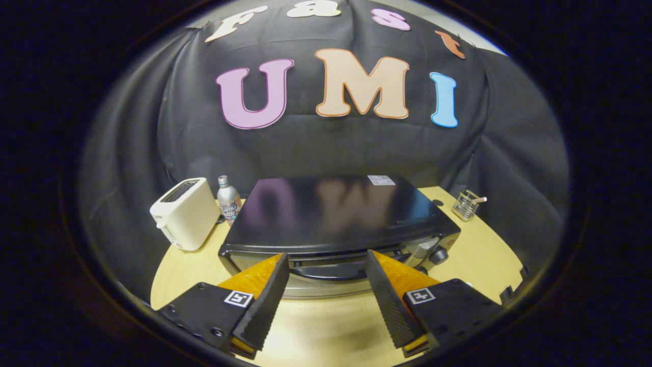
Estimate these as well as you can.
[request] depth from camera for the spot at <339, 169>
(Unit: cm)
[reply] Around 63.7 cm.
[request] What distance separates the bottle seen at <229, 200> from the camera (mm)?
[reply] Around 372 mm.
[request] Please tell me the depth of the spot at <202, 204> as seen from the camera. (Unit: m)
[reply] Around 0.375 m.
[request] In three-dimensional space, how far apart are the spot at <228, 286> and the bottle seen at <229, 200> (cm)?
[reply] Around 35.8 cm.
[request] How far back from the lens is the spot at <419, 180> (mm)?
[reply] Around 704 mm.
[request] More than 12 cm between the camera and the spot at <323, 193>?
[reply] Yep.
